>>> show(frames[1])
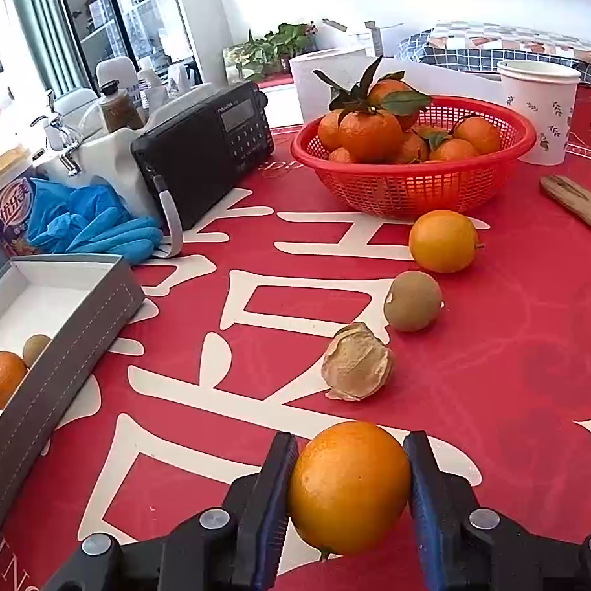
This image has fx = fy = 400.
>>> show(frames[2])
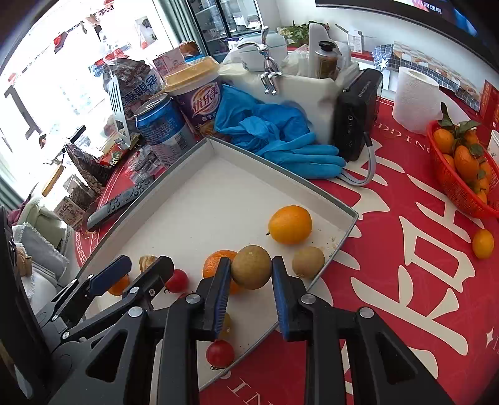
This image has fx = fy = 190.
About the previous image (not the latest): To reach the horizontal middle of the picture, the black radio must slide right.
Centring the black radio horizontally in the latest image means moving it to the left.
